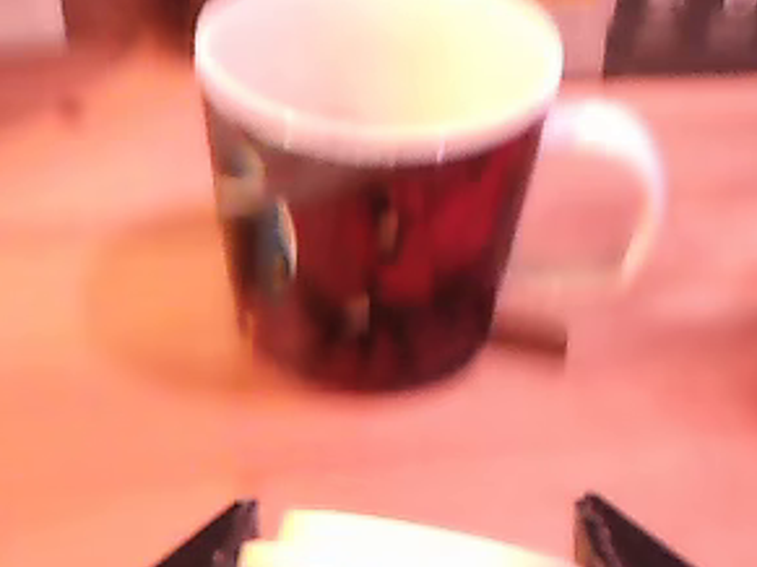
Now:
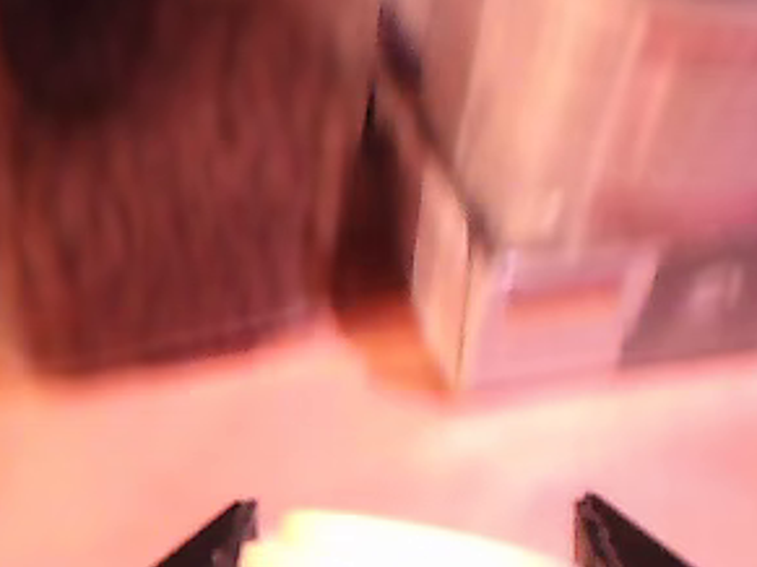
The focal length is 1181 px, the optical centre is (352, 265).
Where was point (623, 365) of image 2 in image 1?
[607, 69]
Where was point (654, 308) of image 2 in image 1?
[625, 5]
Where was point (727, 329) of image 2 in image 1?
[681, 35]
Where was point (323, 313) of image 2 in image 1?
hidden
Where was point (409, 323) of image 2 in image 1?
hidden
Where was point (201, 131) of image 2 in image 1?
out of view
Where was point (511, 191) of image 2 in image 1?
out of view
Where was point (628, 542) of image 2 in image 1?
on the gripper
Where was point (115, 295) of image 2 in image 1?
out of view
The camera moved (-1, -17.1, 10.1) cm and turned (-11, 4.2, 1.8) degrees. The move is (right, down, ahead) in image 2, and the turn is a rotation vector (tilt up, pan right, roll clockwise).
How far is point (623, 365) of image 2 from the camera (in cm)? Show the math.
Same point in image 1: (607, 69)
Lens distortion: small
Without the rotation = (607, 69) rotated by (11, -4.2, -1.8) degrees = (518, -178)
Parallax in y = -178 − 365 = -543 px
Pixels from centre = -178 − 265 = -443 px
Depth = (focal length × move down − pixels from centre × move ahead) / parallax = (1181 × (-17.1) − (-443) × 10.1) / (-543) = (-20195.1 − (-4474.3)) / (-543) = -15720.8 / (-543) = 29.0 cm
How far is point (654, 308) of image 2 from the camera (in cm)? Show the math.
Same point in image 1: (625, 5)
Lens distortion: small
Without the rotation = (625, 5) rotated by (11, -4.2, -1.8) degrees = (537, -248)
Parallax in y = -248 − 308 = -556 px
Pixels from centre = -248 − 265 = -513 px
Depth = (focal length × move down − pixels from centre × move ahead) / parallax = (1181 × (-17.1) − (-513) × 10.1) / (-556) = (-20195.1 − (-5181.3)) / (-556) = -15013.8 / (-556) = 27.0 cm
